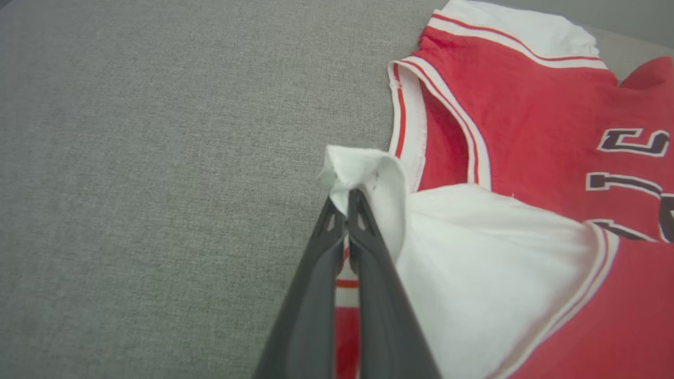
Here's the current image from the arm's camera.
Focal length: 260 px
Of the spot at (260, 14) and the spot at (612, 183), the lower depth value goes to the spot at (612, 183).
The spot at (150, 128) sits 15.4 centimetres from the camera.
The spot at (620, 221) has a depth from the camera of 13.4 centimetres.
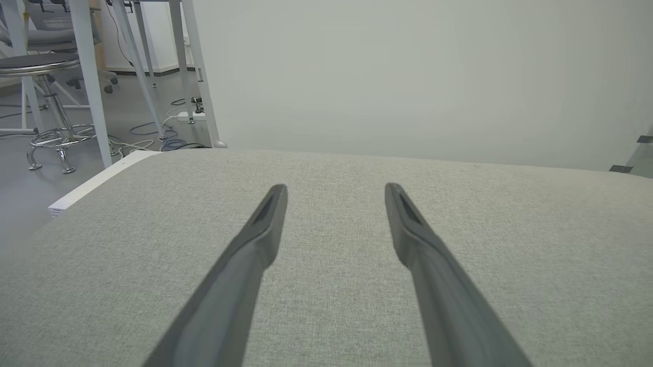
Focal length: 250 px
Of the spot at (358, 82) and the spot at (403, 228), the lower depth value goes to the spot at (403, 228).
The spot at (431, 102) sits 62.6 centimetres from the camera.
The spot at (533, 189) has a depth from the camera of 38.3 centimetres.
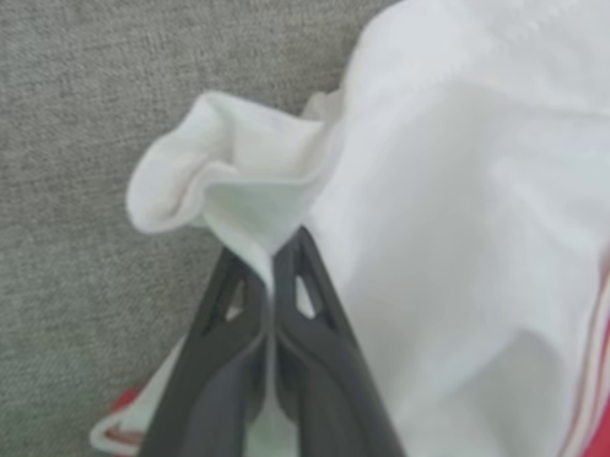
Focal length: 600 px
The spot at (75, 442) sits 11.4 centimetres from the camera.
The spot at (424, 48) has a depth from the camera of 12.1 centimetres.
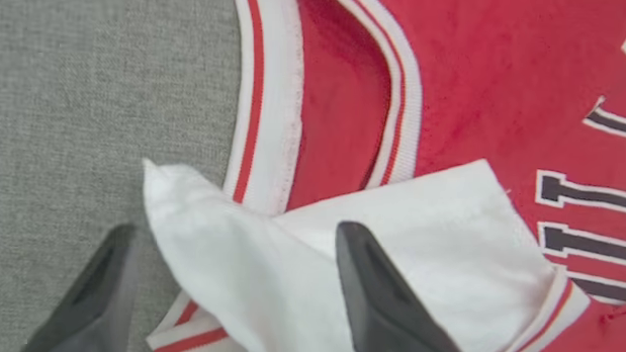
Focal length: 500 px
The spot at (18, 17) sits 15.3 centimetres from the camera.
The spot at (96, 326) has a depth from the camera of 7.2 centimetres.
